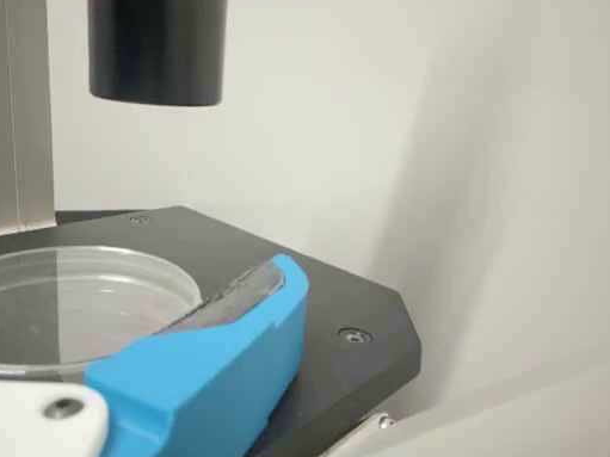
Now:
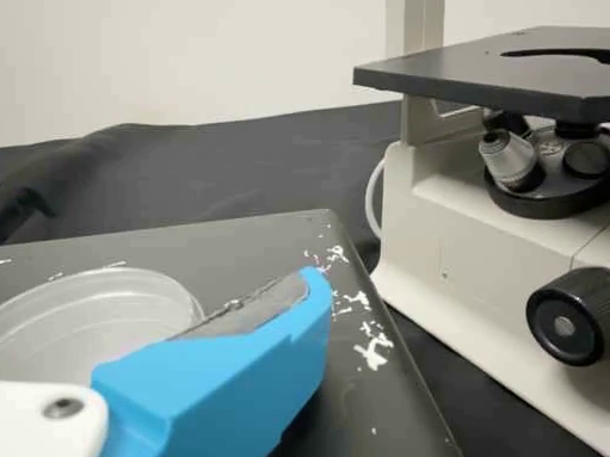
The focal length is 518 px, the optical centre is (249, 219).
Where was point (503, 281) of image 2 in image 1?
out of view
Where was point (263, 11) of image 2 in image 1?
out of view
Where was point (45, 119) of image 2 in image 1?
out of view
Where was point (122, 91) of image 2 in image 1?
out of view
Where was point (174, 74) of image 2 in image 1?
out of view
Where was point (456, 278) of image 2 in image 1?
out of view
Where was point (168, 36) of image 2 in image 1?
out of view
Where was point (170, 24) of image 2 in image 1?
out of view
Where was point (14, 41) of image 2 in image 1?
out of view
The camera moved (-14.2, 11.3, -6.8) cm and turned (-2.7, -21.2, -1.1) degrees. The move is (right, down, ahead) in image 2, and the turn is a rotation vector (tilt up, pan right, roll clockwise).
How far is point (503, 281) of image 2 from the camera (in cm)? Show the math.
In image 1: out of view, so can't triangulate
Estimated depth ≈ 29.8 cm
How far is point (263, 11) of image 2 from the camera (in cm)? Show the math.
In image 1: out of view, so can't triangulate
Estimated depth ≈ 75.0 cm
